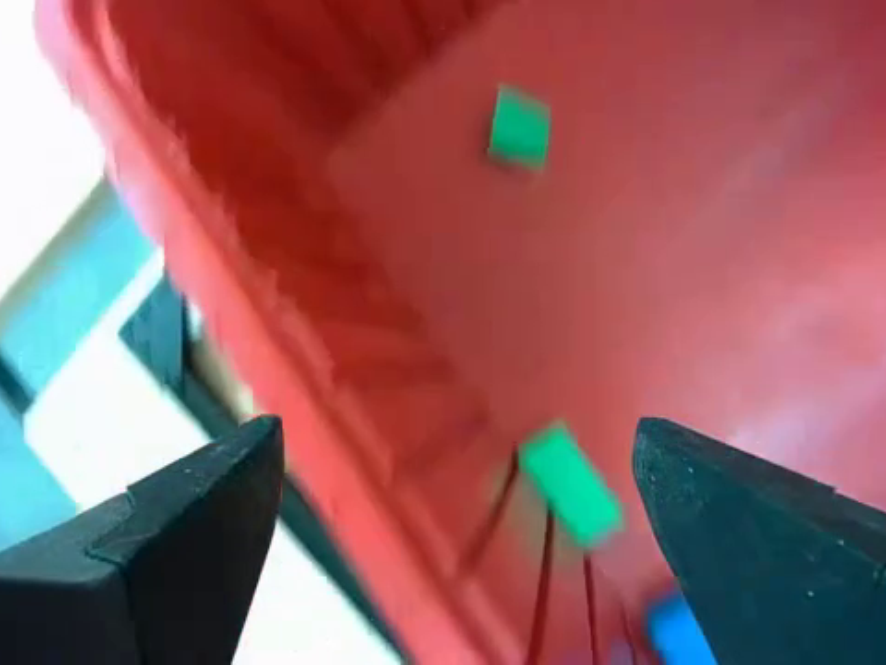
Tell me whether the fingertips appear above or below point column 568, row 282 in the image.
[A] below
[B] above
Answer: A
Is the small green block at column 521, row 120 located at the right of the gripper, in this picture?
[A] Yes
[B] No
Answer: A
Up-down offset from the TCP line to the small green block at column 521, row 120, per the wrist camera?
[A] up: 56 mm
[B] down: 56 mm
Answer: A
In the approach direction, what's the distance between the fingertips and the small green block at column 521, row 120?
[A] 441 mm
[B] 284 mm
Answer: B
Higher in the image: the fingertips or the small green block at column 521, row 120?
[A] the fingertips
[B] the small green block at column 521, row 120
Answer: B
